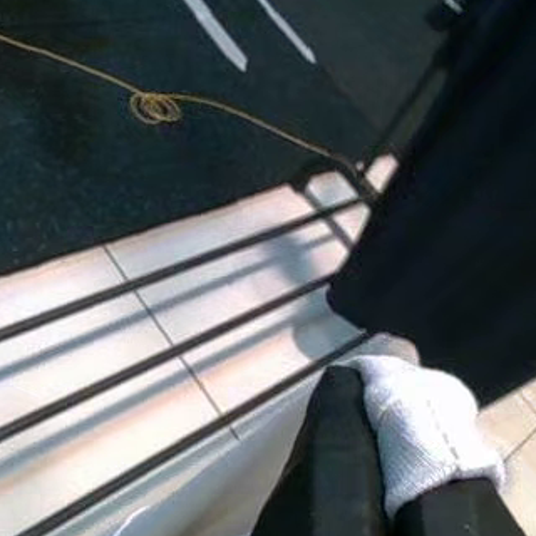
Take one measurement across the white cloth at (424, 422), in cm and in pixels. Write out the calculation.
Real size ≈ 1.2 cm
Edge pixels: (377, 436), (476, 409)
Size in the image = sqrt((476 - 377)^2 + (436 - 409)^2) = 103 px
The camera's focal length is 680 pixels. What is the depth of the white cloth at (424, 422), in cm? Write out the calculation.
Depth = focal length * real size / size in the image = 680 * 1.2 / 103 = 7.9 cm
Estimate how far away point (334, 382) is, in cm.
9.1
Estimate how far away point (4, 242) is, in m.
0.917
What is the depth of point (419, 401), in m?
0.081
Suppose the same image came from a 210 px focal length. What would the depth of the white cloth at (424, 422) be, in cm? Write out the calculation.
Depth = focal length * real size / size in the image = 210 * 1.2 / 103 = 2.4 cm
